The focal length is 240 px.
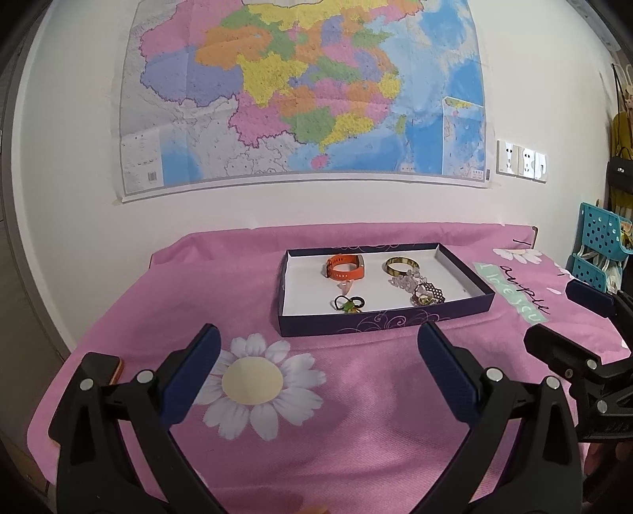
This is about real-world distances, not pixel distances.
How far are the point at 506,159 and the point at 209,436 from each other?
0.773 m

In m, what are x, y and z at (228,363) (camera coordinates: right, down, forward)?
(-0.096, 0.116, 0.230)

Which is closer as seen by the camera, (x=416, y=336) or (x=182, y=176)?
(x=416, y=336)

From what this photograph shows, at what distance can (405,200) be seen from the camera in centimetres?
50.4

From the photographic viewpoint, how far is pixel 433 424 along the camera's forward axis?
155 millimetres

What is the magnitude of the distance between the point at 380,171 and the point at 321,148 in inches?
5.21

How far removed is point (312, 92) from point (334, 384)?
1.594ft

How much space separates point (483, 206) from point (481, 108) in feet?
0.832

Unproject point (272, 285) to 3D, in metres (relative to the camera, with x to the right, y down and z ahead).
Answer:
(-0.072, 0.047, 0.378)

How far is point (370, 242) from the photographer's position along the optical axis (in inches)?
20.01

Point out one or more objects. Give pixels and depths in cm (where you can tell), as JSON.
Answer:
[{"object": "orange watch band", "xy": [345, 267]}, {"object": "green charm", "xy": [348, 303], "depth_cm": 31.5}, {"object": "gold bangle", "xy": [400, 266]}, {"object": "big map", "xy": [301, 91], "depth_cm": 40.0}, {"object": "shallow dark blue box", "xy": [380, 321], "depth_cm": 27.1}]

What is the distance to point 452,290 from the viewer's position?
0.343 meters

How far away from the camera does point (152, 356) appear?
224 millimetres

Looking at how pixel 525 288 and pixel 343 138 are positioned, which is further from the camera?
pixel 343 138

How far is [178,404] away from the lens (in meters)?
0.063

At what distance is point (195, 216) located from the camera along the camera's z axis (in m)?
0.496

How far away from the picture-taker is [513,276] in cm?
35.5

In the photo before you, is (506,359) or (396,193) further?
(396,193)
